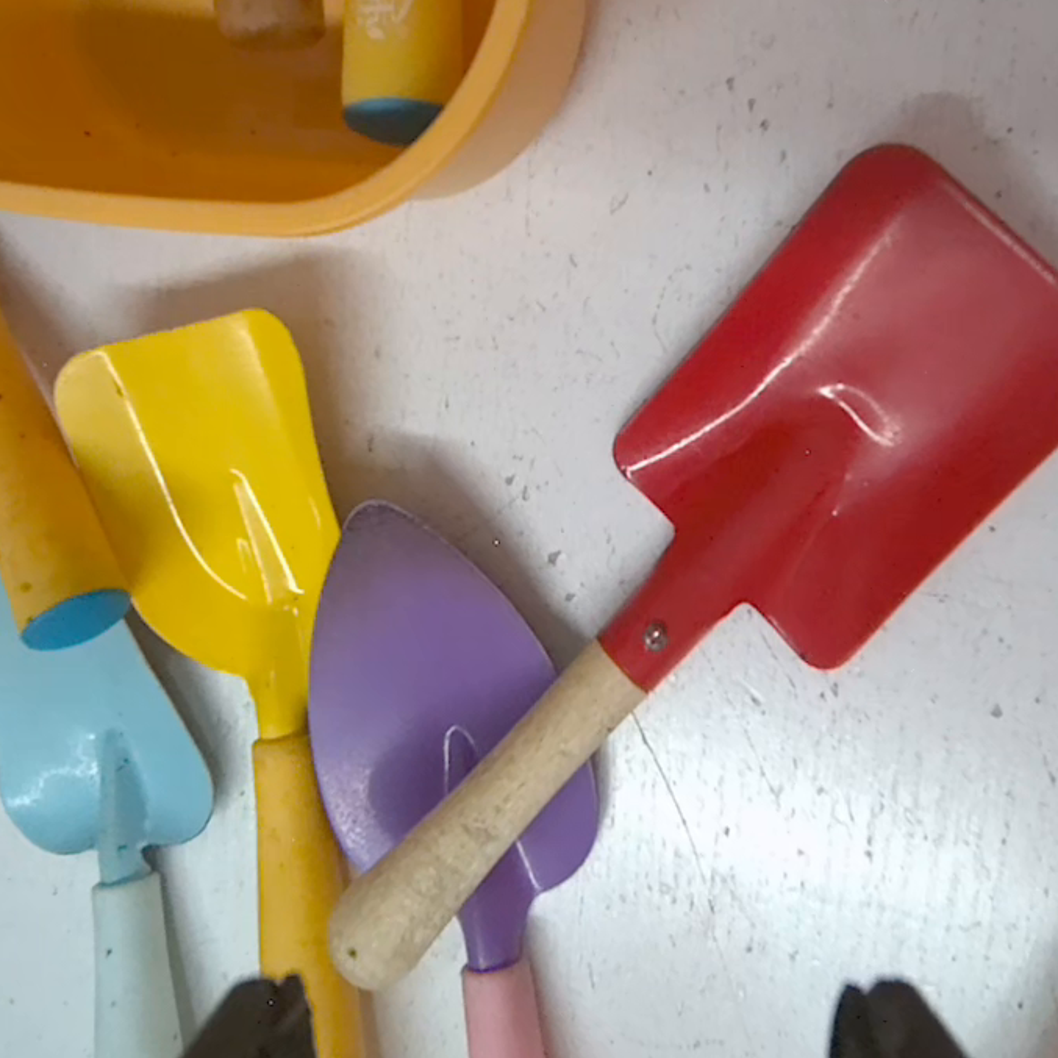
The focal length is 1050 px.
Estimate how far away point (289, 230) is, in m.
0.20
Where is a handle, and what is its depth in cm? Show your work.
Pixel: (397, 907)
Edges: (339, 967), (627, 678)
Size in pixels = √((627 - 339)² + (967 - 678)²) = 408 px
Actual size ≈ 8.7 cm
Distance from the camera = focal length · actual size / size in pixels = 1050 · 8.7 / 408 = 22.4 cm
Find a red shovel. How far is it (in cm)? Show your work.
Pixel: (908, 360)
Edges: (343, 973), (1016, 238)
Size in pixels = √((1016 - 343)² + (973 - 238)²) = 997 px
Actual size ≈ 20.4 cm
Distance from the camera = focal length · actual size / size in pixels = 1050 · 20.4 / 997 = 21.5 cm
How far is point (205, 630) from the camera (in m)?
0.28
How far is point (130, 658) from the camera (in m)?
0.28
